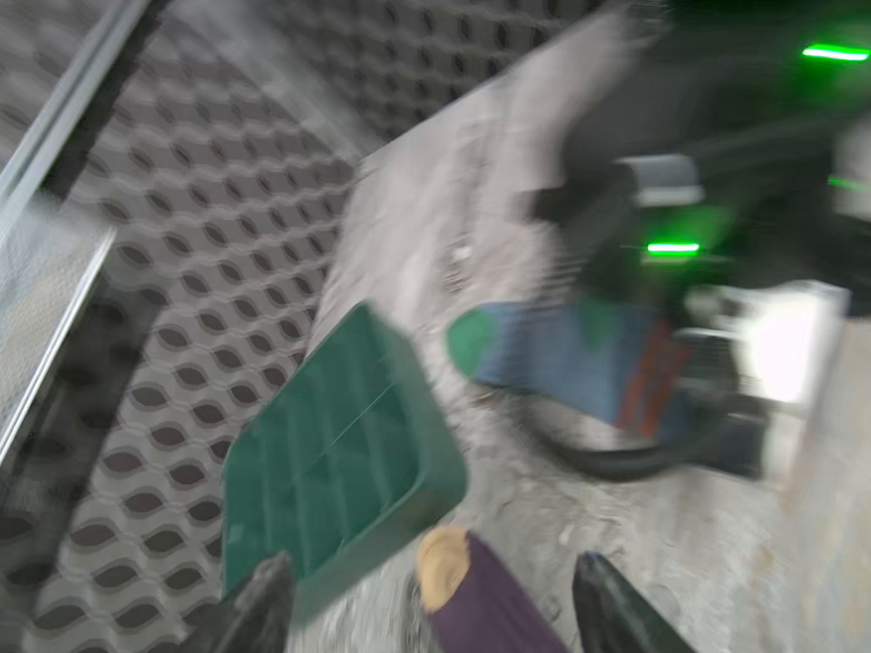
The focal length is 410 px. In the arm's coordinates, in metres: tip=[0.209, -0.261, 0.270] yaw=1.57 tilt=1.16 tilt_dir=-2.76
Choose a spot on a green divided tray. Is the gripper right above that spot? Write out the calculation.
Green divided tray: pixel (343, 471)
Where the gripper would land: (695, 604)
Offset right in the picture ≈ -0.282 m
Offset up in the picture ≈ 0.121 m
Picture right, in the arm's axes = (cos(yaw), sin(yaw)) = (cos(1.57), sin(1.57)) = (0.001, 1.000)
Picture up, in the arm's axes = (-sin(yaw), cos(yaw)) = (-1.000, 0.001)
Move = offset right · picture right + offset up · picture up = -0.282 · (0.001, 1.000) + 0.121 · (-1.000, 0.001) = (-0.121, -0.282) m
Goal = tip + move = (0.209, -0.261) + (-0.121, -0.282) = (0.088, -0.543) m
Distance to move = √((-0.121)² + (-0.282)²) = 0.307 m
Lined up (within 0.02 m)? 0.307 ≥ 0.02, so no
